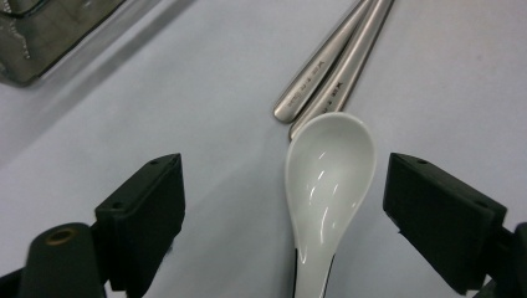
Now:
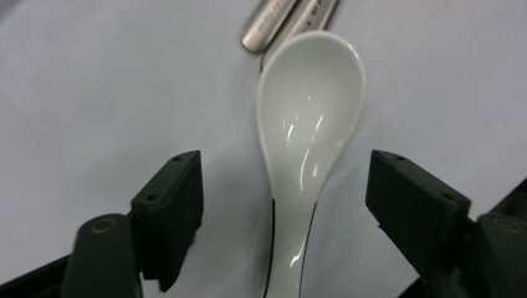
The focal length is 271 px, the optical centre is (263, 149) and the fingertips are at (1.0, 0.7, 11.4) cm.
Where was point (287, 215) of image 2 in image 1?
[308, 264]
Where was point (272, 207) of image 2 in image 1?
[294, 256]
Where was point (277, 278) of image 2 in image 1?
out of view
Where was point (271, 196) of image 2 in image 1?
[294, 246]
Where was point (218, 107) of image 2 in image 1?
[251, 165]
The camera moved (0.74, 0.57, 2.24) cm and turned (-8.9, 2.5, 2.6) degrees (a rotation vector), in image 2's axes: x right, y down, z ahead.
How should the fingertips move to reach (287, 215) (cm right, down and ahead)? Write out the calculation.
Same point in image 1: (308, 264)
Lens distortion: small
With the camera's turn undone = (308, 264) rotated by (8.9, -2.5, -2.6) degrees = (298, 215)
Parallax in x = 298 - 287 = 11 px
Pixels from centre = 298 - 263 = 35 px
Depth = (focal length × move right - pixels from centre × move ahead) / parallax = (271 × 0.74 - 35 × 2.24) / 11 = (200.54 - 78.4) / 11 = 122.14 / 11 = 11.1 cm
Right of the camera = (x - centre x) × depth / focal length = (287 - 263) × 11.1 / 271 = 1.0 cm
Down from the camera = (y - centre y) × depth / focal length = (215 - 149) × 11.1 / 271 = 2.7 cm
From the fingertips = (right, down, depth) - fingertips = (1.0, 2.7, 11.1) - (1.0, 0.7, 11.4) = (0.0, 2.0, -0.3) cm
Would the fingertips close on that exact spot? no
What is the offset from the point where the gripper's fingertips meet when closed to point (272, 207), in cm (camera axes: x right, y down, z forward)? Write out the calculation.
Same point in image 1: (294, 256)
Lens distortion: small
With the camera's turn undone = (294, 256) rotated by (8.9, -2.5, -2.6) degrees = (285, 208)
Parallax in x = 285 - 272 = 13 px
Pixels from centre = 285 - 263 = 22 px
Depth = (focal length × move right - pixels from centre × move ahead) / parallax = (271 × 0.74 - 22 × 2.24) / 13 = (200.54 - 49.28) / 13 = 151.26 / 13 = 11.6 cm
Right of the camera = (x - centre x) × depth / focal length = (272 - 263) × 11.6 / 271 = 0.4 cm
Down from the camera = (y - centre y) × depth / focal length = (207 - 149) × 11.6 / 271 = 2.5 cm
From the fingertips = (right, down, depth) - fingertips = (0.4, 2.5, 11.6) - (1.0, 0.7, 11.4) = (-0.6, 1.8, 0.2) cm
Would the fingertips close on that exact spot? no
